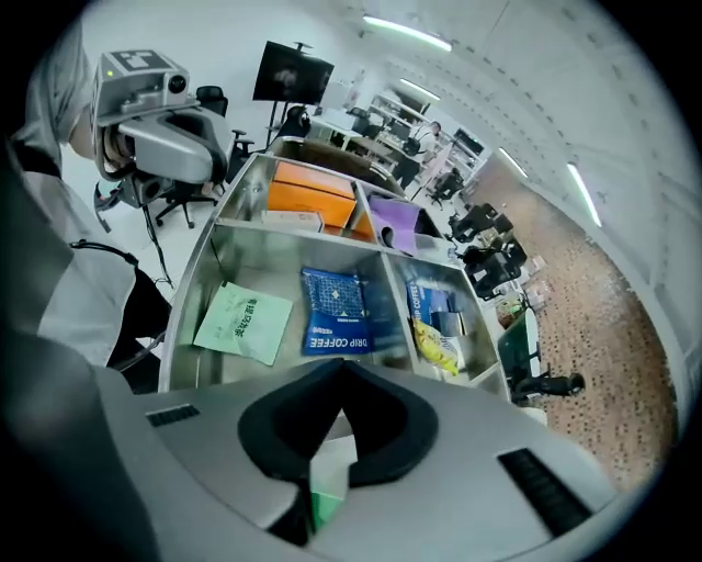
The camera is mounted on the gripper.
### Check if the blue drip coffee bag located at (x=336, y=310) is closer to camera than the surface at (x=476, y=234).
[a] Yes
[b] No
a

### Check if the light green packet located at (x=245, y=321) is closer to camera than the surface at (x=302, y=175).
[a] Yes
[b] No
a

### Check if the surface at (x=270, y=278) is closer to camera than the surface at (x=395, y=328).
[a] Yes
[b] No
b

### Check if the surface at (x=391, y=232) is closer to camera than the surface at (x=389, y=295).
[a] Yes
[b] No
b

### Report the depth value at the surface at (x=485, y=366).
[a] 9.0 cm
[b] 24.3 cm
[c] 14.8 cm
b

